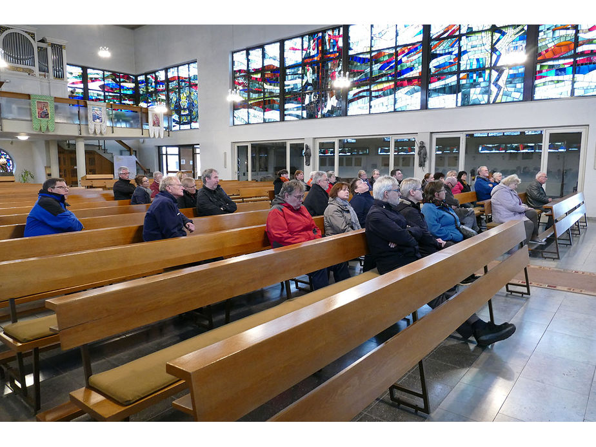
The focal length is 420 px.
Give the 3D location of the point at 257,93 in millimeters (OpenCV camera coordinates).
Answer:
(-1498, -4765, 15203)

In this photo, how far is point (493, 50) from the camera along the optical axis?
34.2 ft

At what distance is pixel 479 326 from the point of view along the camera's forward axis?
2.75 m

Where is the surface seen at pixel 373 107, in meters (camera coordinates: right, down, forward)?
(2.26, -3.49, 12.49)

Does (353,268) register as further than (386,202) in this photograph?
Yes

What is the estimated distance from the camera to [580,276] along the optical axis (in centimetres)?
441

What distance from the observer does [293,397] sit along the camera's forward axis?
2170 millimetres

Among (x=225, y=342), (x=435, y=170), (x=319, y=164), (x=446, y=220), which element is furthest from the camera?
(x=319, y=164)

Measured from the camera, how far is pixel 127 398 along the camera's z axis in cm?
152

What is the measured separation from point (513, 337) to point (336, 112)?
11.2 m

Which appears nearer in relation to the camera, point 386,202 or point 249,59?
point 386,202

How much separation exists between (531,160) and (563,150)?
68 cm

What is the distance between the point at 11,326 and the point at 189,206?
3305 mm

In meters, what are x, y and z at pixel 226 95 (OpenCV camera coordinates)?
(-2.75, -4.90, 15.87)

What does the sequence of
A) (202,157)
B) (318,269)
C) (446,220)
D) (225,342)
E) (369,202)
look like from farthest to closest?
(202,157)
(369,202)
(446,220)
(318,269)
(225,342)

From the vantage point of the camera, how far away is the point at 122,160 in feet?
58.9

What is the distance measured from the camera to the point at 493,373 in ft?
7.94

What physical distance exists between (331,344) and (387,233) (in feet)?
5.52

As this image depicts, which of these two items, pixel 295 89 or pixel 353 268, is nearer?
pixel 353 268

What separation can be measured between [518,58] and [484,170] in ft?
7.30

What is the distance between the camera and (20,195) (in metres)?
6.77

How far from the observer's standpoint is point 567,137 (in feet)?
31.4

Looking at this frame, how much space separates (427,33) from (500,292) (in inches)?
373
